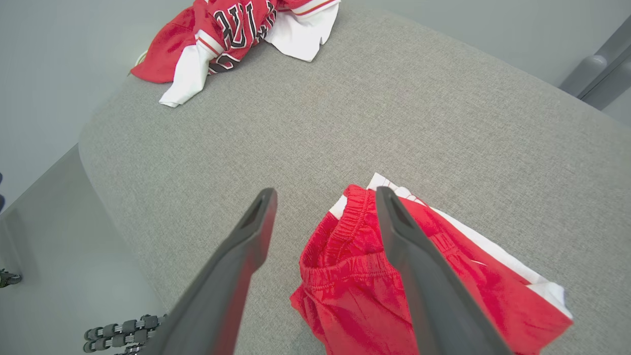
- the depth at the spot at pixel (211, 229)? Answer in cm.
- 27.3 centimeters
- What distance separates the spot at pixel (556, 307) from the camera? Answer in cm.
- 14.8 centimeters
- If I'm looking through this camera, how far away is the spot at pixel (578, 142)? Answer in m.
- 0.240 meters
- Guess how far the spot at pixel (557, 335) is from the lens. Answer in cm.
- 14.7 centimeters
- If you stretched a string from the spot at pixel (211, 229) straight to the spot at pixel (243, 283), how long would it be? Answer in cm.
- 22.4 centimeters
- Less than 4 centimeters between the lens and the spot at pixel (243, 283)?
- nope
